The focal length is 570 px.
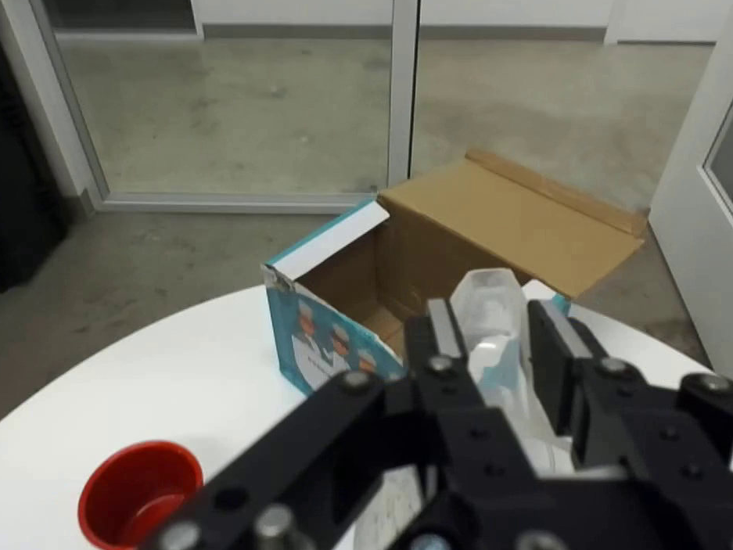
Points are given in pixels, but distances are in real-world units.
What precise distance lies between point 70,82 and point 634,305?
2.119 m

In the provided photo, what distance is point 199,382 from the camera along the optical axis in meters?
0.623

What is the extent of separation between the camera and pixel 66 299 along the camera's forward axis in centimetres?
188.4

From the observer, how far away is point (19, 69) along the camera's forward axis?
1.875 meters

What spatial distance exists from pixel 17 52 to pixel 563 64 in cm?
252.8

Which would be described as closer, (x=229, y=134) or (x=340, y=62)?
(x=340, y=62)

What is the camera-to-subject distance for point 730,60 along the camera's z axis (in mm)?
1868

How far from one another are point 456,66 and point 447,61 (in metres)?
0.071

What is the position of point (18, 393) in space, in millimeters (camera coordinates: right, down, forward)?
(-956, 325, 1608)

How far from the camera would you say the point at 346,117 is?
7.459ft

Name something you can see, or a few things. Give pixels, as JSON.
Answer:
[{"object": "jar", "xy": [487, 292]}]

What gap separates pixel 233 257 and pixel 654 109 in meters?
2.187

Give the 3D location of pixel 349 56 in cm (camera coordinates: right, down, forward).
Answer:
(-6.5, -83.3, 219.0)

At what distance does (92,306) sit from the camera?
73.08 inches

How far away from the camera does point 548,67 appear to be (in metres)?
3.054

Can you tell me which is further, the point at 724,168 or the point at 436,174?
the point at 724,168

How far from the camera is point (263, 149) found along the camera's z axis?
2414mm
